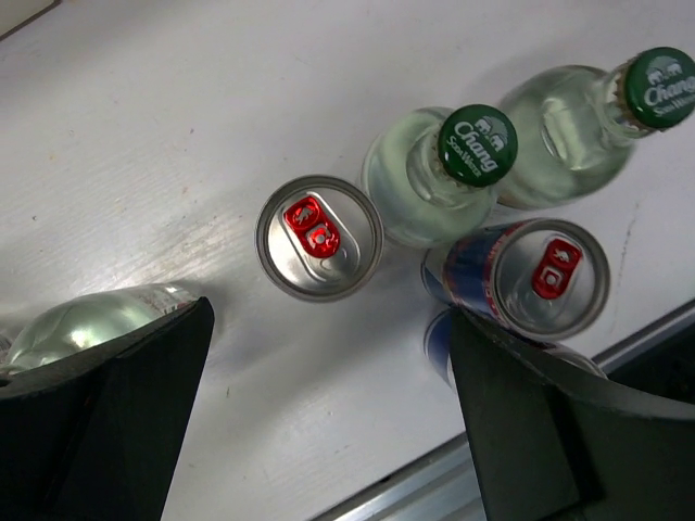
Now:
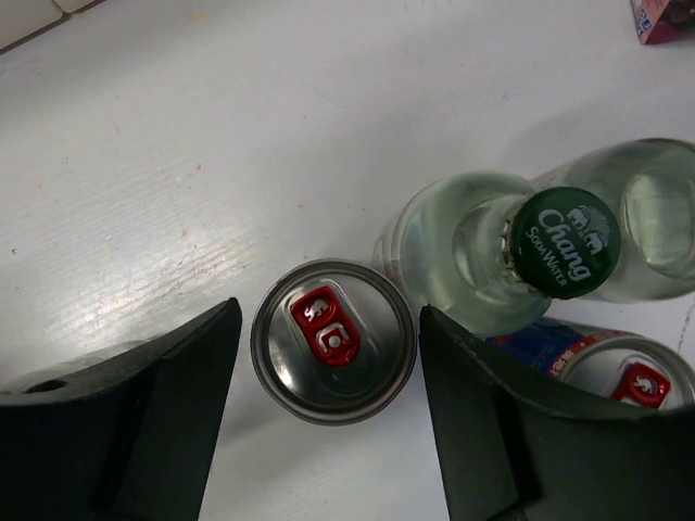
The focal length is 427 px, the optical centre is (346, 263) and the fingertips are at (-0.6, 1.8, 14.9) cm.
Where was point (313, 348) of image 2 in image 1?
[303, 245]
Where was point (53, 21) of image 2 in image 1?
[47, 6]
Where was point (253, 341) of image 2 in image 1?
[257, 240]
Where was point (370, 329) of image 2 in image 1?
[348, 228]
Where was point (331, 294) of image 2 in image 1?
[314, 203]
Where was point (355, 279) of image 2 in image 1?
[332, 190]
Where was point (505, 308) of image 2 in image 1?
[451, 213]
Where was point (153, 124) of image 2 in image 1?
[147, 95]
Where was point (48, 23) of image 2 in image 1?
[42, 8]
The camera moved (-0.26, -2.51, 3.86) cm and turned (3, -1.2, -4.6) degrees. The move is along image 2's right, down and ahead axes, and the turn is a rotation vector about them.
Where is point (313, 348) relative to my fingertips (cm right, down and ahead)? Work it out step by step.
Same point in image 1: (303, 245)
Lens distortion: small
Corrected for the turn = (303, 245) rotated by (-3, 1.2, 4.6) degrees = (313, 264)
Parallax in y = 264 - 348 = -84 px
Pixels from centre = 264 - 263 = 1 px
Depth = (focal length * move down - pixels from centre * move ahead) / parallax = (427 * (-2.51) - 1 * 3.86) / (-84) = (-1071.77 - 3.86) / (-84) = -1075.63 / (-84) = 12.8 cm
Right of the camera = (x - centre x) * depth / focal length = (313 - 346) * 12.8 / 427 = -1.0 cm
Down from the camera = (y - centre y) * depth / focal length = (348 - 263) * 12.8 / 427 = 2.5 cm
Offset = (right, down, depth) - fingertips = (-1.0, 2.5, 12.8) - (-0.6, 1.8, 14.9) = (-0.4, 0.7, -2.1) cm
Is that point where the fingertips would close? maybe
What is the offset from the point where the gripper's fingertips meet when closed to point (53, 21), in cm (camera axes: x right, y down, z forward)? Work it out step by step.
Same point in image 1: (47, 6)
Lens distortion: small
Corrected for the turn = (47, 6) rotated by (-3, 1.2, 4.6) degrees = (89, 17)
Parallax in x = 89 - 53 = 36 px
Pixels from centre = 89 - 346 = -257 px
Depth = (focal length * move right - pixels from centre * move ahead) / parallax = (427 * (-0.26) - (-257) * 3.86) / 36 = (-111.02 - (-992.02)) / 36 = 881 / 36 = 24.5 cm
Right of the camera ≈ -17.0 cm
Down from the camera ≈ -14.1 cm
Offset = (right, down, depth) - fingertips = (-17.0, -14.1, 24.5) - (-0.6, 1.8, 14.9) = (-16.4, -15.9, 9.6) cm
Is that point where the fingertips would close? no
